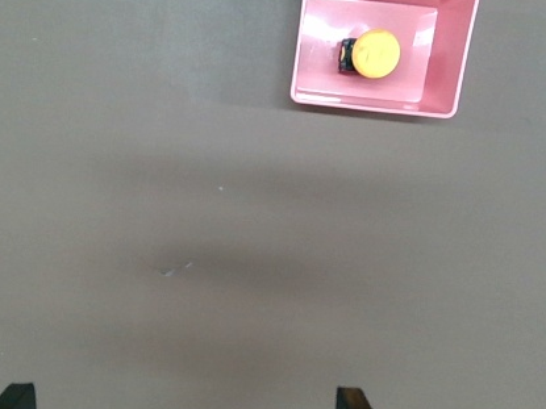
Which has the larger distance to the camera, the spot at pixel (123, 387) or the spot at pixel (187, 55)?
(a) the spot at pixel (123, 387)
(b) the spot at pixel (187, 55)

(a) the spot at pixel (123, 387)

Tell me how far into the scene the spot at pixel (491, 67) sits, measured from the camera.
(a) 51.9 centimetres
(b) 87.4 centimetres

(a) 51.9 centimetres

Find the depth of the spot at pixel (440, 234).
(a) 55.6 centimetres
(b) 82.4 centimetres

(a) 55.6 centimetres

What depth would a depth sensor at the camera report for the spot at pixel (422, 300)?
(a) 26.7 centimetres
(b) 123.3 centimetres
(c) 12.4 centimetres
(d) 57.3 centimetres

(d) 57.3 centimetres

